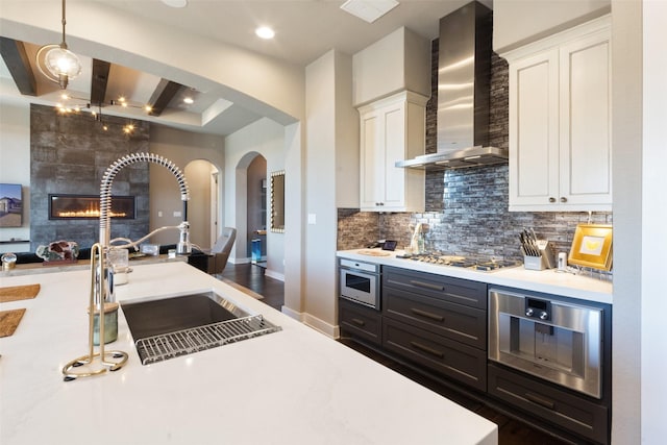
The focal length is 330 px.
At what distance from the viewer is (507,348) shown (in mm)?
2049

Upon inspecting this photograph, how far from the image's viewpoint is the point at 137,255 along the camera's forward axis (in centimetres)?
268

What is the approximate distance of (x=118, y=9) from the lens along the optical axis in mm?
2643

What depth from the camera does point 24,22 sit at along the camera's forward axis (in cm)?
228

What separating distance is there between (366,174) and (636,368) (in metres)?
2.52

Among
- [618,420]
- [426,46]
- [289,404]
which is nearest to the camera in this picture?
[289,404]

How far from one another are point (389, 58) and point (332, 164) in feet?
3.71

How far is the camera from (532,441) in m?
1.87

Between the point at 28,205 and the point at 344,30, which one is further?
the point at 28,205

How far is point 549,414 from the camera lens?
1859 millimetres

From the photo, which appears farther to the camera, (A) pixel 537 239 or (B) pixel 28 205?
(B) pixel 28 205

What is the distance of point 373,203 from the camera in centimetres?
338

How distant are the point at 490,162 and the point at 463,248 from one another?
80 centimetres

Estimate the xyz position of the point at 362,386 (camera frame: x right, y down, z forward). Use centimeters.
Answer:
(7, 40, 80)

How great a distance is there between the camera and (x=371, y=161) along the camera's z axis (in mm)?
3434

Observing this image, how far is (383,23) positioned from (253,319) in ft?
9.21

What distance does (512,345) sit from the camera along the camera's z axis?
2033 mm

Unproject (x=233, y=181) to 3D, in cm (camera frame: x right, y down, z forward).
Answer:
(-237, -97, 780)

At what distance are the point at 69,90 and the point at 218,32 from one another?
4.60 meters

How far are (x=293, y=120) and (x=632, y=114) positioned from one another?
300cm

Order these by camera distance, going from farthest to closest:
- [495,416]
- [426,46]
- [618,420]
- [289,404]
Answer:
[426,46], [495,416], [618,420], [289,404]

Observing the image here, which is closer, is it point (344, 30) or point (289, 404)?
point (289, 404)

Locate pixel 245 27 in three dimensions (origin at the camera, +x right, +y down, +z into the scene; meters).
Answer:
(-0.80, -1.76, 2.96)
